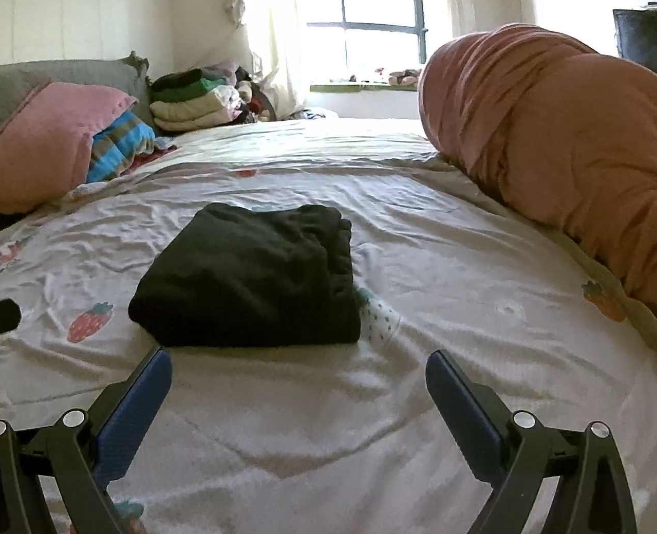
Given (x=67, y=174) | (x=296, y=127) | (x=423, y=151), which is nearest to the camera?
(x=67, y=174)

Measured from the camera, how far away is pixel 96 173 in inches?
25.70

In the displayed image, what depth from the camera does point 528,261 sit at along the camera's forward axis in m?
0.341

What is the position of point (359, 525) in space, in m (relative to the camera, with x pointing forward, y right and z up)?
(0.124, 0.020, -0.135)

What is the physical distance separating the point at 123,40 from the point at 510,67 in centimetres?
233.3

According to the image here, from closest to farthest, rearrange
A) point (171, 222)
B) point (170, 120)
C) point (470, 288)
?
point (470, 288)
point (171, 222)
point (170, 120)

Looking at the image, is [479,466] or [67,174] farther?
[67,174]

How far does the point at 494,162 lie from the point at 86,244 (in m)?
0.720

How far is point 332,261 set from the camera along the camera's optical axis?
291mm

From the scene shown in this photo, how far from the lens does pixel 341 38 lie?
104.22 inches

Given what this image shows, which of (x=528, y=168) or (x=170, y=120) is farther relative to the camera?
(x=170, y=120)

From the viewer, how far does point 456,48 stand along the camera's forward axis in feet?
1.571

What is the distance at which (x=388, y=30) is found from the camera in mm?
2655

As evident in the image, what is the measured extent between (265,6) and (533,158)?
2716mm

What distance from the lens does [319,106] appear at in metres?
2.580

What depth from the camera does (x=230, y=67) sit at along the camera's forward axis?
198.1 cm

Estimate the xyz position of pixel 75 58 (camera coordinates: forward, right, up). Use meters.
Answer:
(0.994, -1.337, 1.148)

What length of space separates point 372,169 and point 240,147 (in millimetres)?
615

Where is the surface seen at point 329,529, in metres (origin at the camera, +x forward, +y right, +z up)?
(0.122, 0.004, -0.137)

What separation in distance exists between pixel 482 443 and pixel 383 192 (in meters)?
0.535

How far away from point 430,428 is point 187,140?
5.145 feet

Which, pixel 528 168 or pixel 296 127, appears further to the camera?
pixel 296 127

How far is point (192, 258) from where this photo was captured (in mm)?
273
